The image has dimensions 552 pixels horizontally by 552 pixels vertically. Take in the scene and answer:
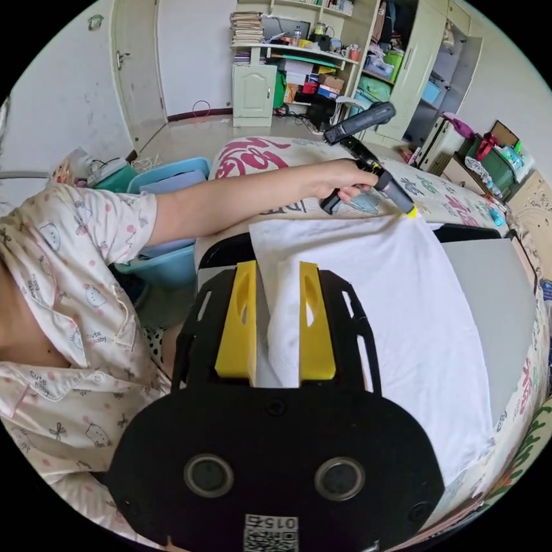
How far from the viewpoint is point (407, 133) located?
2014mm

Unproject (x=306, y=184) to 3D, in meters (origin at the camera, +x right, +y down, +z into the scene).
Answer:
(0.054, -0.160, 0.289)

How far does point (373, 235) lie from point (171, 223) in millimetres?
383

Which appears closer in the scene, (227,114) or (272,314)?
(272,314)

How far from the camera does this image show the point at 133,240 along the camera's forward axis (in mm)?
240

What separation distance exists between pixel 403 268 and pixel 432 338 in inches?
5.85

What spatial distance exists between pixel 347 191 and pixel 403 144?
3.391 meters

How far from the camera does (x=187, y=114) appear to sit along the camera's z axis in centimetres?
209.1

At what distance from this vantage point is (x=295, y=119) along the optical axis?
2.241m

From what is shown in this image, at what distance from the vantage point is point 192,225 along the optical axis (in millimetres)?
281

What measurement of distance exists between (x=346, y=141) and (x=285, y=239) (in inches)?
8.79

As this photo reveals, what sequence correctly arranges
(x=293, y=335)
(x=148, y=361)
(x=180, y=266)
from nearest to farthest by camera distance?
1. (x=293, y=335)
2. (x=148, y=361)
3. (x=180, y=266)

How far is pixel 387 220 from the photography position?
367 mm

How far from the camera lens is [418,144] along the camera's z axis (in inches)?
77.35

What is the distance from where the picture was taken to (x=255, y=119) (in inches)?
75.57

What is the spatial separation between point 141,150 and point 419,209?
2.832 metres

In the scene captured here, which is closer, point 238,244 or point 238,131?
point 238,244

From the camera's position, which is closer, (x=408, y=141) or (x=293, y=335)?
(x=293, y=335)

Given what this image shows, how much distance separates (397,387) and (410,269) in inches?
9.09

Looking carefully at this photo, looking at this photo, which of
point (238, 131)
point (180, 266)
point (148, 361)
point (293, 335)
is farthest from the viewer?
point (238, 131)

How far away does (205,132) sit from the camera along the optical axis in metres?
1.846

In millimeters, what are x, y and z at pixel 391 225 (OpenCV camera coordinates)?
(267, -113, 359)

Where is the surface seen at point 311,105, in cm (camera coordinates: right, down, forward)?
(56.0, -261.8, 199.5)
